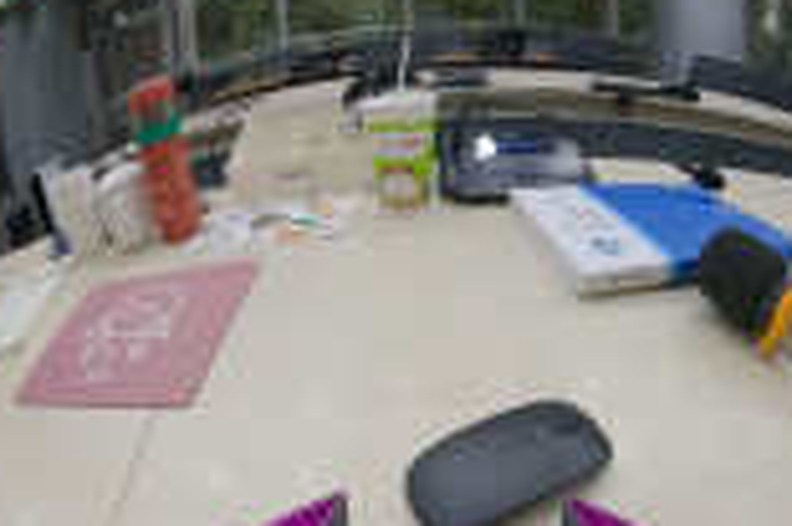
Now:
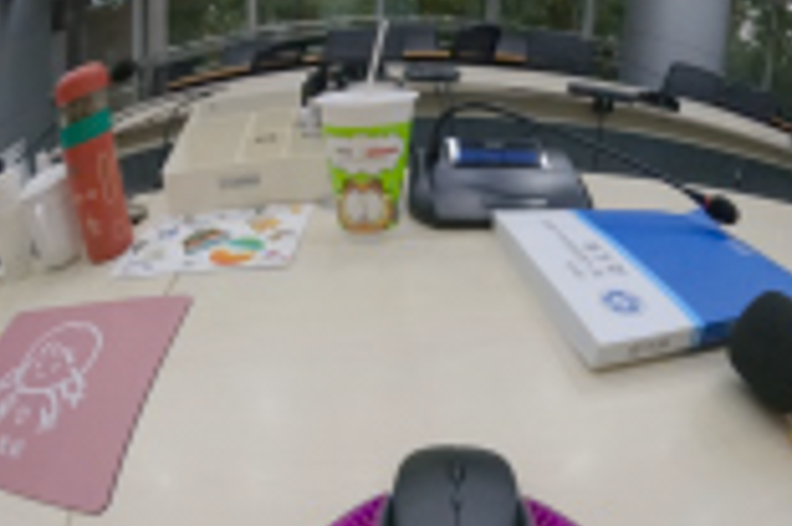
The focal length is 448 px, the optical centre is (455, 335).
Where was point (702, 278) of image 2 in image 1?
[683, 231]
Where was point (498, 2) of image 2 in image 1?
[524, 4]
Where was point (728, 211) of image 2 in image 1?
[715, 180]
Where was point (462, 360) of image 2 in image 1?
[477, 292]
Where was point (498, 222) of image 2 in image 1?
[512, 196]
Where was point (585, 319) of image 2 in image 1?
[573, 258]
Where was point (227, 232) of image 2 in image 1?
[286, 215]
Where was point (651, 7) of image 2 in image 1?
[671, 2]
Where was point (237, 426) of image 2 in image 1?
[303, 340]
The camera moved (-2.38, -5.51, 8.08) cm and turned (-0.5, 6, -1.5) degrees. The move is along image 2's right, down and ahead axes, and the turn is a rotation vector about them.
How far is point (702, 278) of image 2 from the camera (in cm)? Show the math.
Same point in image 1: (683, 231)
Lens distortion: too large to triangulate
Estimated depth ≈ 34.7 cm
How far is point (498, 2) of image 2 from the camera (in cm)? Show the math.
Same point in image 1: (524, 4)
Lens distortion: too large to triangulate
Estimated depth ≈ 408.0 cm
